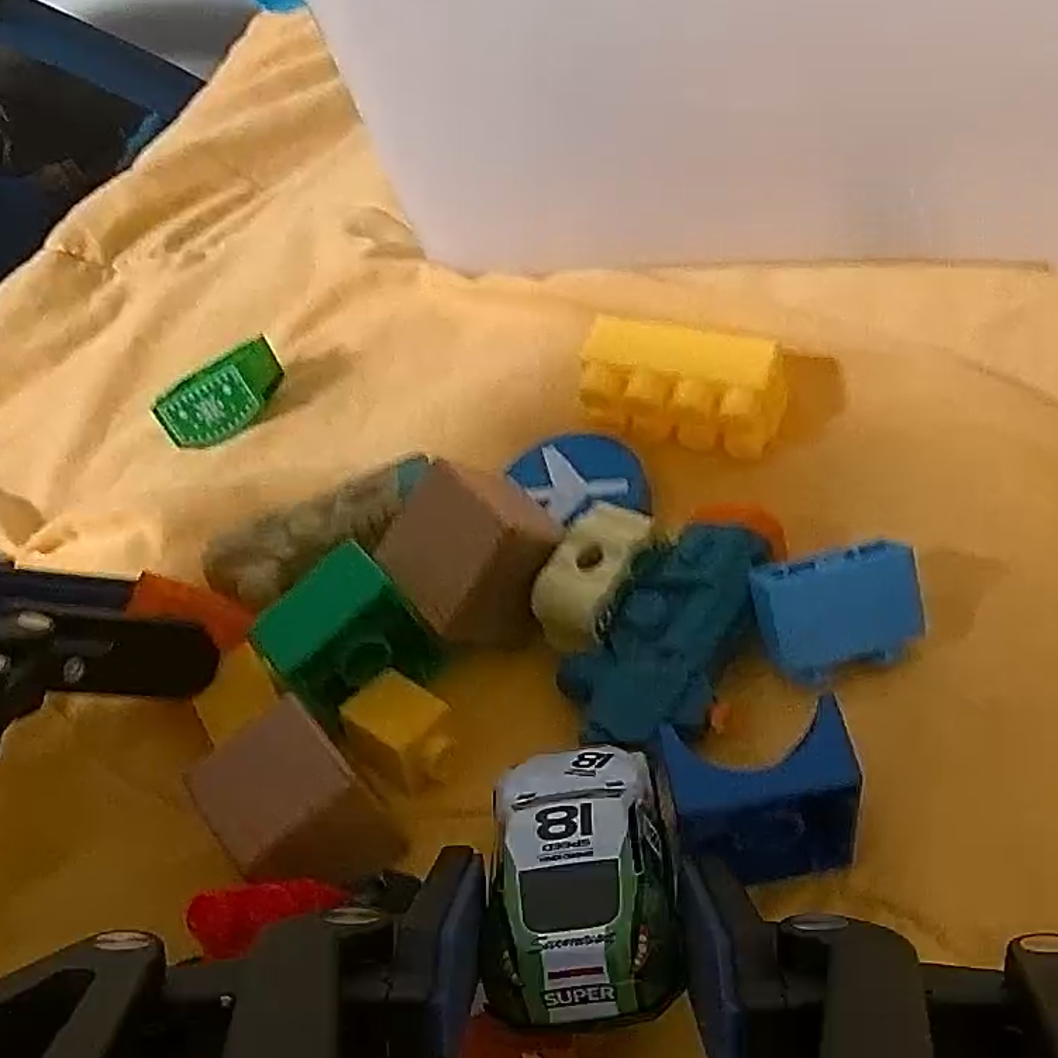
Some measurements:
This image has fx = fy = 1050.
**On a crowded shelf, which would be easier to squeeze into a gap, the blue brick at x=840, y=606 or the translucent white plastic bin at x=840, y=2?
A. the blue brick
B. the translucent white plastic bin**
A.

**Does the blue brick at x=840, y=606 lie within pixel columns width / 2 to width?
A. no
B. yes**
B.

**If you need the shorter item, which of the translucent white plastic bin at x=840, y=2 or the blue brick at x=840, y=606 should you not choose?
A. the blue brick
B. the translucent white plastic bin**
B.

